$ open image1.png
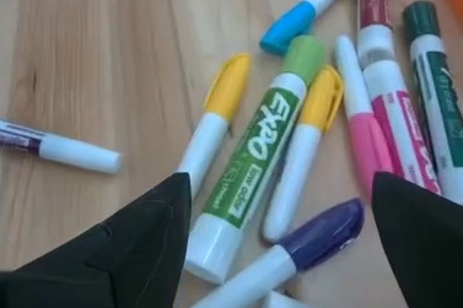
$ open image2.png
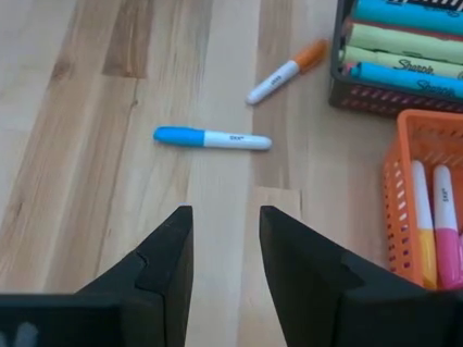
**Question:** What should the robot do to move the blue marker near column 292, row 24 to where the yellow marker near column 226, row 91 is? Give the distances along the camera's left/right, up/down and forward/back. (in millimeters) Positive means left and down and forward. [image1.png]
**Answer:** [33, 35, -26]

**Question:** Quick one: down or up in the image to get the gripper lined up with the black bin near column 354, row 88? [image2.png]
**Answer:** up

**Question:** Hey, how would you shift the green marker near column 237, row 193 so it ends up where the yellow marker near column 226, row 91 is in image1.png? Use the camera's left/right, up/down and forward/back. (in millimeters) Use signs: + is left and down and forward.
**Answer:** [5, -39, 32]

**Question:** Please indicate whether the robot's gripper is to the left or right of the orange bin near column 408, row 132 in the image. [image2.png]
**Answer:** left

